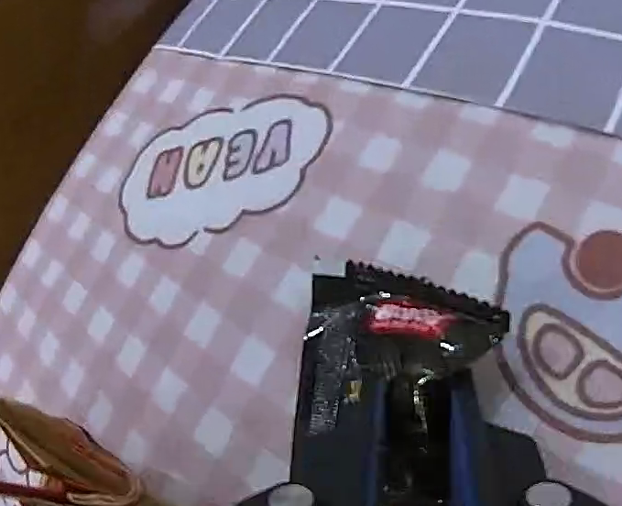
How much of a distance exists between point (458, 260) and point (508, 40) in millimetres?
78

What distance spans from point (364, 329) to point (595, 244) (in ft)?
0.198

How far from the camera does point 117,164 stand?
24.3cm

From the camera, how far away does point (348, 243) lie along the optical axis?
6.41 inches

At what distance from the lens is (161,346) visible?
7.26 inches

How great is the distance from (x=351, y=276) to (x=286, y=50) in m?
0.117

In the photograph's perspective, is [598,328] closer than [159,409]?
Yes

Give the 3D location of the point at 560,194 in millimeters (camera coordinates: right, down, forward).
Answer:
(64, -15, 135)

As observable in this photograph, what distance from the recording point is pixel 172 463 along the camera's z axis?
0.163 metres

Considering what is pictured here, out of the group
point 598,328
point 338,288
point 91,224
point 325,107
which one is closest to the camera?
point 598,328

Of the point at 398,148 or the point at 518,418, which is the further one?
the point at 398,148

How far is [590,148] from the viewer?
0.447 feet

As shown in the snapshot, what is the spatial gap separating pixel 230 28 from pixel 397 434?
0.201m

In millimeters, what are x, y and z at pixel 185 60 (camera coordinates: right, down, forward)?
(-62, -91, 255)

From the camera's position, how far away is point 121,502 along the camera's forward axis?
11.4cm

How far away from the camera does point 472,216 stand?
146 mm

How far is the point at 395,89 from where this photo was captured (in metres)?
0.180

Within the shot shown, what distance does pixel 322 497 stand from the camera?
3.29 inches

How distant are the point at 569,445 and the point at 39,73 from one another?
0.341 meters

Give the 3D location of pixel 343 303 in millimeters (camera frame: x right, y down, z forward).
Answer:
(8, 13, 139)

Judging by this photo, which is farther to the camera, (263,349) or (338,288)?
(263,349)

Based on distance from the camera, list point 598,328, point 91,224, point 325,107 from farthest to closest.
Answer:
point 91,224
point 325,107
point 598,328
